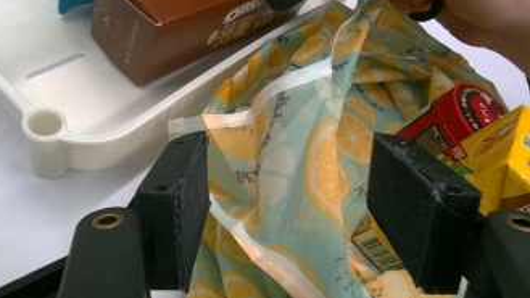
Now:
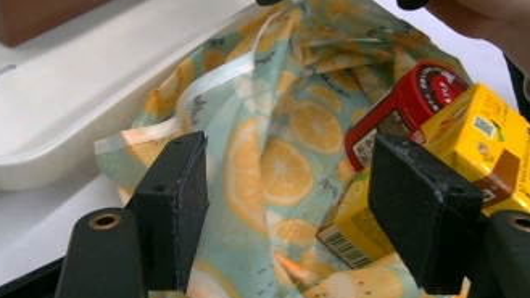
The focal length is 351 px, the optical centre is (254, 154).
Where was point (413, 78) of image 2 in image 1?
[454, 96]
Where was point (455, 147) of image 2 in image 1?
[506, 161]
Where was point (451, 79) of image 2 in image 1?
[489, 101]
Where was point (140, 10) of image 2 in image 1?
hidden
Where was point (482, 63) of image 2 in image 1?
[508, 90]
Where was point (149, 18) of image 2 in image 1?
hidden
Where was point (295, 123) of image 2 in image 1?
hidden
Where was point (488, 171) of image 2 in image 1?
out of view
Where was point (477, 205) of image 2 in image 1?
on the gripper
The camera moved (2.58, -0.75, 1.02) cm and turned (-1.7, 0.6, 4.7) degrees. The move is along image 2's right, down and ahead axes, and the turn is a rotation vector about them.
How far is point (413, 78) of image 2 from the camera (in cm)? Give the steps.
Match in image 1: (454, 96)
Lens distortion: small
Corrected for the turn = (454, 96) rotated by (1.7, -0.6, -4.7) degrees = (445, 70)
Disparity in x = 445 - 413 = 32 px
Pixels from centre = 445 - 254 = 191 px
Depth = (focal length * move right - pixels from centre * move ahead) / disparity = (351 * 2.58 - 191 * 1.02) / 32 = (905.58 - 194.82) / 32 = 710.76 / 32 = 22.2 cm
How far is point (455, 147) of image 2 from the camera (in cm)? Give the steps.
Match in image 1: (506, 161)
Lens distortion: small
Corrected for the turn = (506, 161) rotated by (1.7, -0.6, -4.7) degrees = (500, 130)
Disparity in x = 500 - 455 = 45 px
Pixels from centre = 500 - 254 = 246 px
Depth = (focal length * move right - pixels from centre * move ahead) / disparity = (351 * 2.58 - 246 * 1.02) / 45 = (905.58 - 250.92) / 45 = 654.66 / 45 = 14.5 cm
